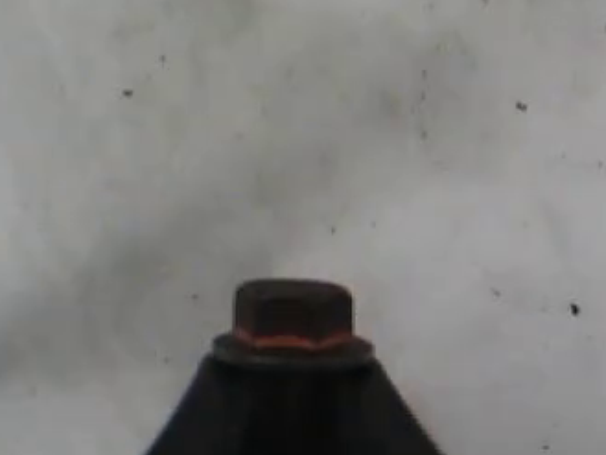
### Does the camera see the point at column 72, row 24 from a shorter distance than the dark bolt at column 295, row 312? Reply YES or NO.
NO

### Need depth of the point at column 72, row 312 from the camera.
15 centimeters

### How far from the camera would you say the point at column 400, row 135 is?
16 centimeters

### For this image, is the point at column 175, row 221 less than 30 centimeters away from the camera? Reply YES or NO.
YES

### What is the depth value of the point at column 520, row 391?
16 centimeters

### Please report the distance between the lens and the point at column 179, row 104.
15 centimeters

